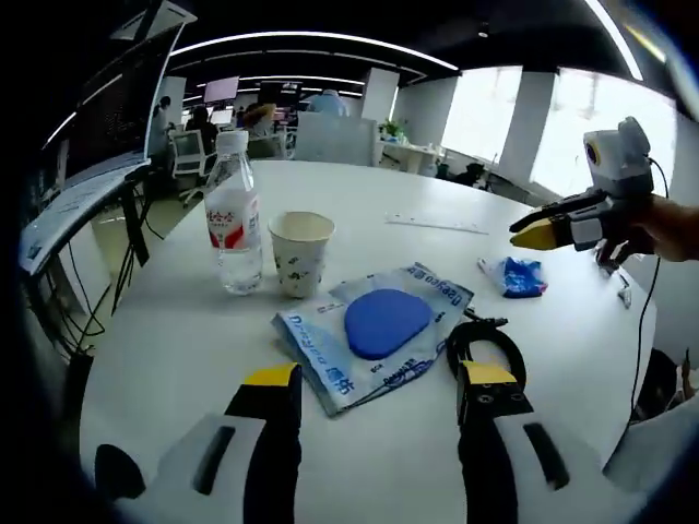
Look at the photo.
I wonder if point <536, 259> is further away from the camera than point <400, 107>. Format: JSON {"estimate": false}
What's the depth of point <376, 144> in this frame (centimetres)? Roughly is fine. Format: JSON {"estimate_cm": 116}
Give me the range from the camera to point <304, 132>. Report lengths in centimetres. Roughly is fine. Format: JSON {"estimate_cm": 102}
Am I right that point <374, 385> is closer to the camera than point <323, 450>, or not? Format: JSON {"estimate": false}
What's the depth to point <182, 362> (centimetres)? Roughly is fine. Format: JSON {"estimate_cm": 15}
